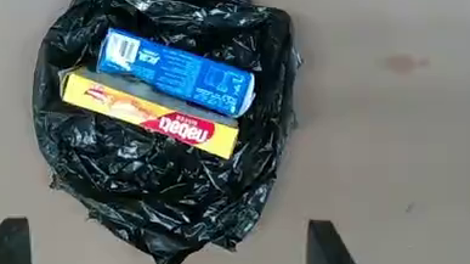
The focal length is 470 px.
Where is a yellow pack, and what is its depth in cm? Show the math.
Position in the image: (101, 93)
Edge pixels: (60, 77), (235, 139)
Size in pixels = √((235 − 60)² + (139 − 77)²) = 186 px
True size ≈ 20.8 cm
Depth = focal length × true size / size in pixels = 470 × 20.8 / 186 = 52.6 cm
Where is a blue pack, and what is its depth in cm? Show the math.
Position in the image: (220, 86)
Edge pixels: (101, 48), (251, 98)
Size in pixels = √((251 − 101)² + (98 − 48)²) = 158 px
True size ≈ 18.3 cm
Depth = focal length × true size / size in pixels = 470 × 18.3 / 158 = 54.4 cm
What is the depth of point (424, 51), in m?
0.604
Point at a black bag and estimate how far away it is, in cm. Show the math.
Position in the image: (168, 196)
Edge pixels: (58, 20), (274, 179)
Size in pixels = √((274 − 58)² + (179 − 20)²) = 268 px
True size ≈ 32.6 cm
Depth = focal length × true size / size in pixels = 470 × 32.6 / 268 = 57.2 cm
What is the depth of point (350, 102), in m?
0.618
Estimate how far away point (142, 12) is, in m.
0.555
